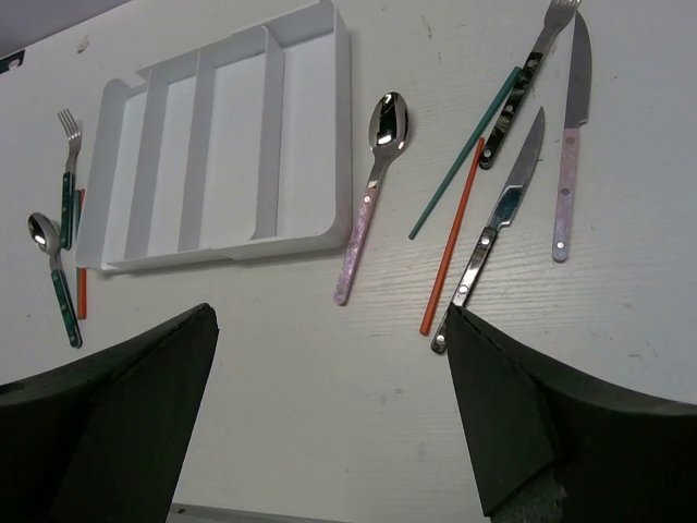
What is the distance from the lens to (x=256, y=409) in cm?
41.3

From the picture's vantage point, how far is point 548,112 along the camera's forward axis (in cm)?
37.2

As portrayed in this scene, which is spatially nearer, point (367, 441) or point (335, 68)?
point (367, 441)

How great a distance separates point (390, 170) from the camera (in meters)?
0.418

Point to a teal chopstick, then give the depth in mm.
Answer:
(465, 151), 391 mm

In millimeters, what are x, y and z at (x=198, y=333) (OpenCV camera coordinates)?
(-47, 20, 132)

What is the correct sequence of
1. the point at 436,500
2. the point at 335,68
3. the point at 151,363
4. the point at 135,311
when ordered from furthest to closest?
the point at 135,311
the point at 335,68
the point at 436,500
the point at 151,363

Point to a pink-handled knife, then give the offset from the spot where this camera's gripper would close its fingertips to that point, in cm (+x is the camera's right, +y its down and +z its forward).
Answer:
(569, 142), offset (19.3, -12.3, 20.9)

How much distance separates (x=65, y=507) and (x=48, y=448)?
15 millimetres

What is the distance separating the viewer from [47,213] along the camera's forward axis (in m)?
0.615

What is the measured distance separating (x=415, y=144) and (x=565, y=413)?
0.376m

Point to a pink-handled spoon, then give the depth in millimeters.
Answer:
(370, 184), 414 millimeters

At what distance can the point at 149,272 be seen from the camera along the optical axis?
0.509m

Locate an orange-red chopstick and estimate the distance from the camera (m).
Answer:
[449, 251], 0.374 m

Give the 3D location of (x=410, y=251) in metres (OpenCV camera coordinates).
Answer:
(0.056, -0.016, 0.391)

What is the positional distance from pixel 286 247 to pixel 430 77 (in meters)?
0.222

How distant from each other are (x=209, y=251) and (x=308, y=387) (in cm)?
17.2

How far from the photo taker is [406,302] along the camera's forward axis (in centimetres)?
38.1

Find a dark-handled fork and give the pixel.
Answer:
[526,77]

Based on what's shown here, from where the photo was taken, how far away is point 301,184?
1.477ft

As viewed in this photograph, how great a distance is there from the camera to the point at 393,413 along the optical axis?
363 mm

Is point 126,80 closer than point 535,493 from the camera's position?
No

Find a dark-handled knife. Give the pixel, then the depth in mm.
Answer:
[496, 222], 365 mm
